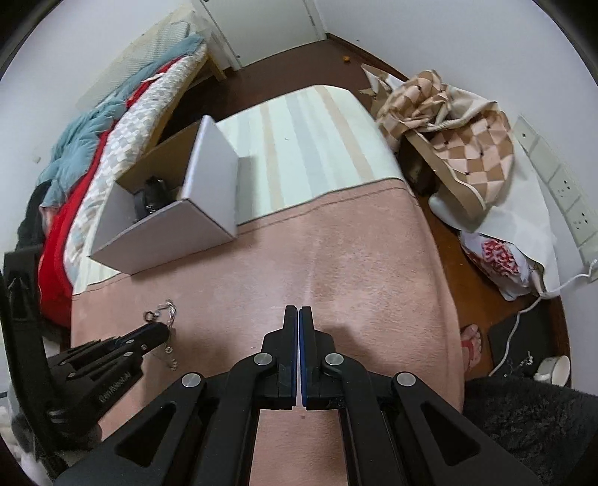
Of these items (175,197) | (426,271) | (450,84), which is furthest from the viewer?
(450,84)

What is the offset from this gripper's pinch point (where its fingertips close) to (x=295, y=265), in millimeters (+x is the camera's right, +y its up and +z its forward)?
(-3, 27, 47)

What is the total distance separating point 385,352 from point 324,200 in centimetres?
12.8

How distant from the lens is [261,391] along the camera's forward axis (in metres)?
0.065

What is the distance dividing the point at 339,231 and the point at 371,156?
0.275 feet

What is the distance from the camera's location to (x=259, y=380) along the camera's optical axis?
70mm

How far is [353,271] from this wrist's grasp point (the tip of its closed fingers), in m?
0.055

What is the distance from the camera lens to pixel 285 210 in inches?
7.84

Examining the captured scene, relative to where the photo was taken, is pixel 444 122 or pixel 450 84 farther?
pixel 450 84

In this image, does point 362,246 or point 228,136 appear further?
point 228,136

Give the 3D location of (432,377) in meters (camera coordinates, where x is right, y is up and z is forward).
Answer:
(0.088, -0.081, 0.116)

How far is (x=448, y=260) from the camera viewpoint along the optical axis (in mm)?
530

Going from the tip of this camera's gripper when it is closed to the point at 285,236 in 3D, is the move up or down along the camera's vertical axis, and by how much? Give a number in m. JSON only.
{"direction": "up", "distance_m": 0.051}

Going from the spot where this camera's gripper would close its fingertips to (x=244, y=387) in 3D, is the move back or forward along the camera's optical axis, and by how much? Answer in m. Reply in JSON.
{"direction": "back", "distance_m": 0.067}

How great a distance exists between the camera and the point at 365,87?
931mm

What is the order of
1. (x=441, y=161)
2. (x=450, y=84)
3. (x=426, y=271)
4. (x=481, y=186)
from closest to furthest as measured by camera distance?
(x=426, y=271) < (x=481, y=186) < (x=441, y=161) < (x=450, y=84)

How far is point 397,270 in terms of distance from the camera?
15.1cm

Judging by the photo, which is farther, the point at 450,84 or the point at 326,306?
the point at 450,84

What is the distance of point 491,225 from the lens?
37.9cm

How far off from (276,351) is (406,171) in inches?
24.88

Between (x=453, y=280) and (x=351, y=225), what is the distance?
1.669 ft

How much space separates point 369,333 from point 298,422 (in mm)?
81

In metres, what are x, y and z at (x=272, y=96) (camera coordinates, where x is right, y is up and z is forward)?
(-0.151, 0.937, 1.134)

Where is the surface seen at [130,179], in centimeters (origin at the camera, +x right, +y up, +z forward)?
(-22.5, 10.0, 23.8)

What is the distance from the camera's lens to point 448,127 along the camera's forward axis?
0.427m

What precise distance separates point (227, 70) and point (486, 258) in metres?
2.383

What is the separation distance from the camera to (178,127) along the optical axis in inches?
54.37
